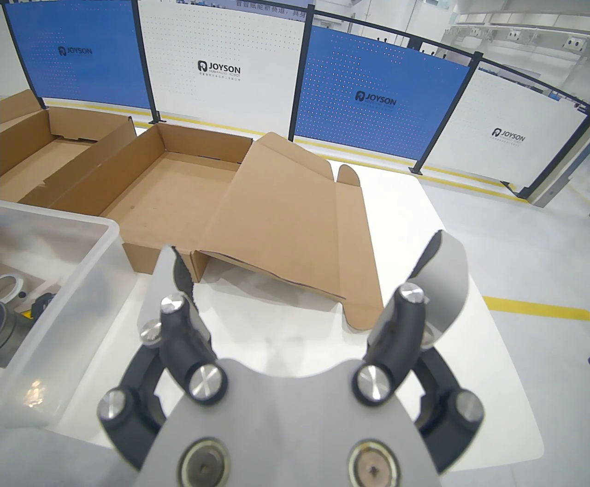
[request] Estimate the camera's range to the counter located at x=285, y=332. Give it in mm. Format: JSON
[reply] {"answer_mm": 272}
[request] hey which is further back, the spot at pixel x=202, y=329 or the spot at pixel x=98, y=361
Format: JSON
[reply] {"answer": "spot at pixel x=98, y=361"}
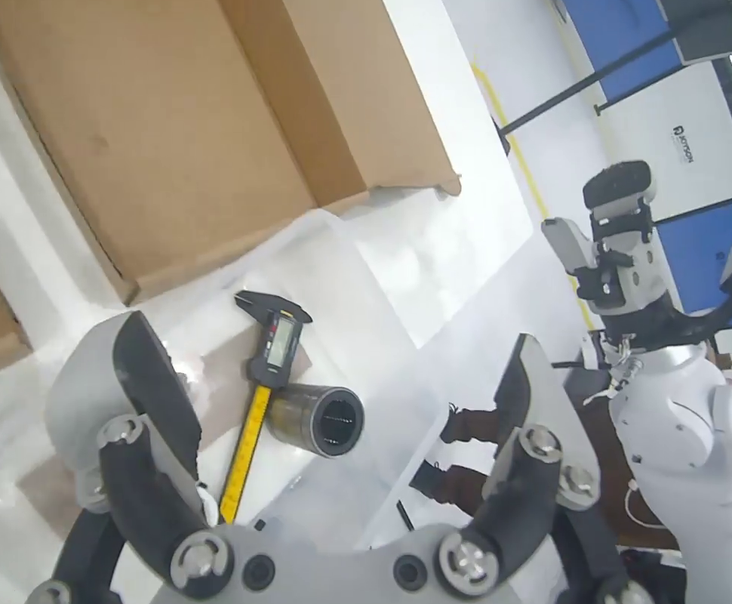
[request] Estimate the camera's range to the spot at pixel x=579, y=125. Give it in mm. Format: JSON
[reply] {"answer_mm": 3473}
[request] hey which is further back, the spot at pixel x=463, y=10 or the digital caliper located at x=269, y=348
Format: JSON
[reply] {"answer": "spot at pixel x=463, y=10"}
